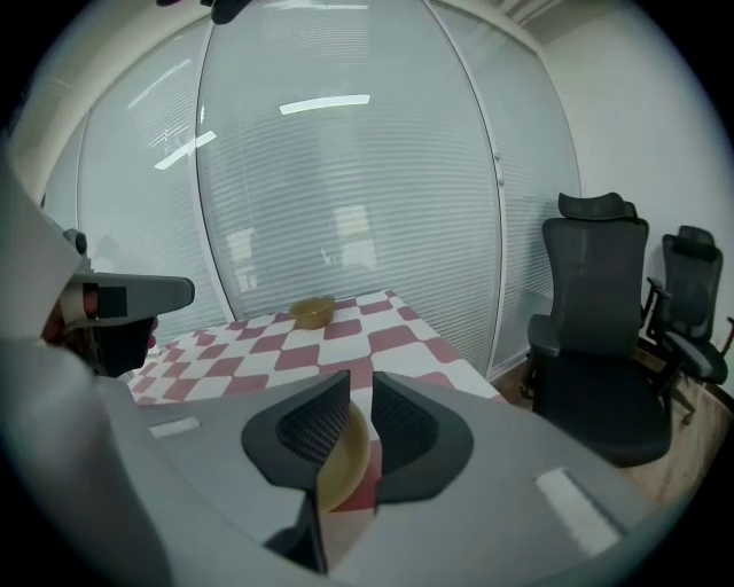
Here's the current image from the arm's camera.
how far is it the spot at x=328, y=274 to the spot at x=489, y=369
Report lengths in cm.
Looks like 97.7 centimeters.
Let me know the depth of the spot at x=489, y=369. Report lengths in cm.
The camera is 79.9 centimeters from the spot at x=489, y=369.
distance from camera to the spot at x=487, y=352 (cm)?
The depth is 77.5 centimeters.
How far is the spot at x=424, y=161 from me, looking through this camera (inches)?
The depth is 18.7 inches.
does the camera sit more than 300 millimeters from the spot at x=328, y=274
yep
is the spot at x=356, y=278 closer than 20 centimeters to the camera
nope
